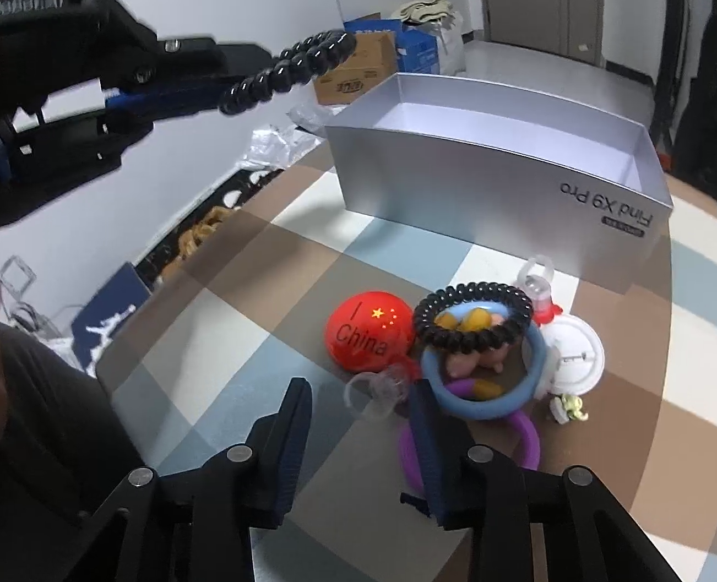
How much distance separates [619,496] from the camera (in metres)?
0.087

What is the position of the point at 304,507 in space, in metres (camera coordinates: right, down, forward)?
(-0.021, 0.086, 0.113)

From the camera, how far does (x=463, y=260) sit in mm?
176

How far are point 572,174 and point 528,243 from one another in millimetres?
49

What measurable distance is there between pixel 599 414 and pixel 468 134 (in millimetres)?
202

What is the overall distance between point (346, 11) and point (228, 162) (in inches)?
30.54

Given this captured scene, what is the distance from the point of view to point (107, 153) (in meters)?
0.103

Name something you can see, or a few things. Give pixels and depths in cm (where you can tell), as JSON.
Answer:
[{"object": "blue ring", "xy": [484, 397]}, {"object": "clear plastic ring", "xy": [377, 395]}, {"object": "open silver box", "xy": [506, 183], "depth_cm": 14.0}, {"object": "checked tablecloth", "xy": [253, 304], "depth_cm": 18.2}]

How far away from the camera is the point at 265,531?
0.108m

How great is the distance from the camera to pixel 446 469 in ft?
0.234

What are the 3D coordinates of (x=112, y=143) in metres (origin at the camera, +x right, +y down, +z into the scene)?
(-0.097, -0.059, 0.099)

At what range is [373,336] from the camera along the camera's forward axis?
14.9 cm

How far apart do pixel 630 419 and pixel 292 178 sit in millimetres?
267

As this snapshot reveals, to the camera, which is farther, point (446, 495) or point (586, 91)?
point (586, 91)

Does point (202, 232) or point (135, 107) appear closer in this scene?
point (135, 107)

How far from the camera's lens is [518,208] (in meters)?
0.147

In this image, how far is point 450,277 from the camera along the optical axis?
0.561 feet

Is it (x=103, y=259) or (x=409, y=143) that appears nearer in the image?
(x=409, y=143)
